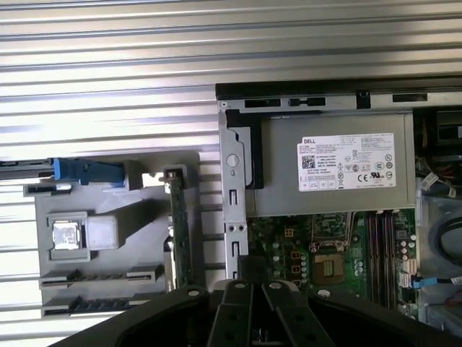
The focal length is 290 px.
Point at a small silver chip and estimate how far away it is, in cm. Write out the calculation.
Location: (66, 231)
Edge pixels: (66, 221), (66, 249)
Size in pixels = 249 - 221 = 28 px
True size ≈ 3.6 cm
Depth = focal length × true size / size in pixels = 290 × 3.6 / 28 = 37.3 cm
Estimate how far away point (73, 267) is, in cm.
37.3
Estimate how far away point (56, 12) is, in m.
0.375
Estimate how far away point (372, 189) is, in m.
0.224
